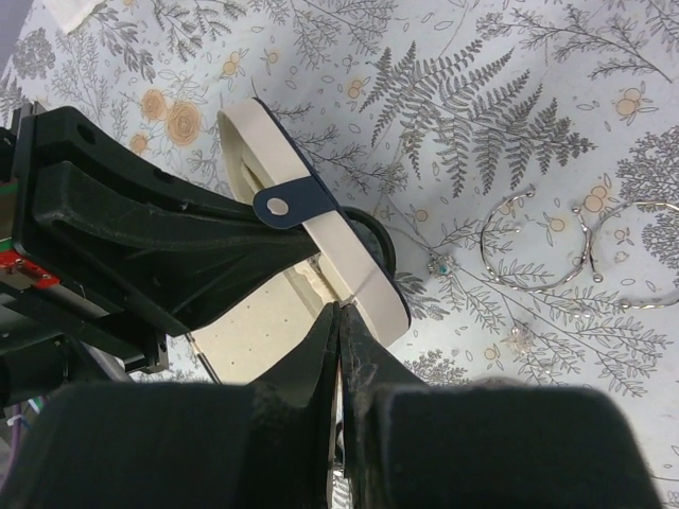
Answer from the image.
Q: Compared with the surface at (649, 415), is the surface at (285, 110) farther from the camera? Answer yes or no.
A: Yes
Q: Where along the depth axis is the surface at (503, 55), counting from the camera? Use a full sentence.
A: By my estimate, the surface at (503, 55) is 272 millimeters from the camera.
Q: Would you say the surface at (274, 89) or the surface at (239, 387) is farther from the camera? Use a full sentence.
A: Comparing the surface at (239, 387) and the surface at (274, 89), the more distant object is the surface at (274, 89).
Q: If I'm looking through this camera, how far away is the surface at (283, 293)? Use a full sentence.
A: The distance between the lens and the surface at (283, 293) is 301 millimeters.
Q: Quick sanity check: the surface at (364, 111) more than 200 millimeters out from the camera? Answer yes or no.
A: Yes
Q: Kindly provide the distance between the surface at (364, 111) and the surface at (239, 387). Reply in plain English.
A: Straight-line distance, the surface at (364, 111) to the surface at (239, 387): 300 millimeters.
